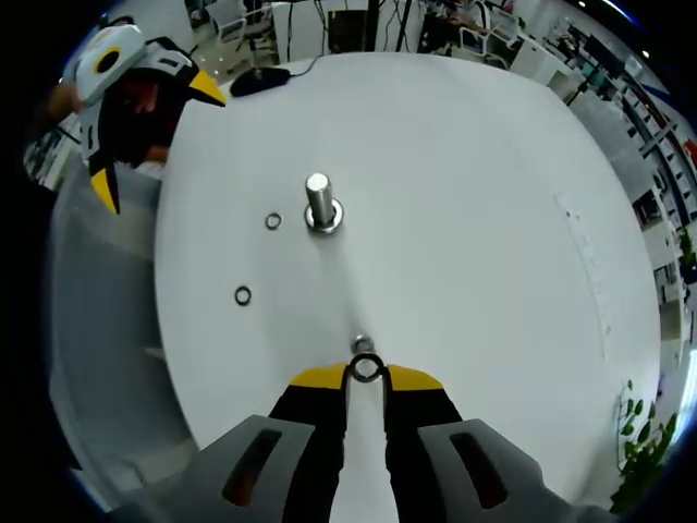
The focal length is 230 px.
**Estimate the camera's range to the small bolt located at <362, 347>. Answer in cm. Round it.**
19

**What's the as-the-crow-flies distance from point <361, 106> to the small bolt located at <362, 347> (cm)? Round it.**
32

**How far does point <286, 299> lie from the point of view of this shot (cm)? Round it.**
20

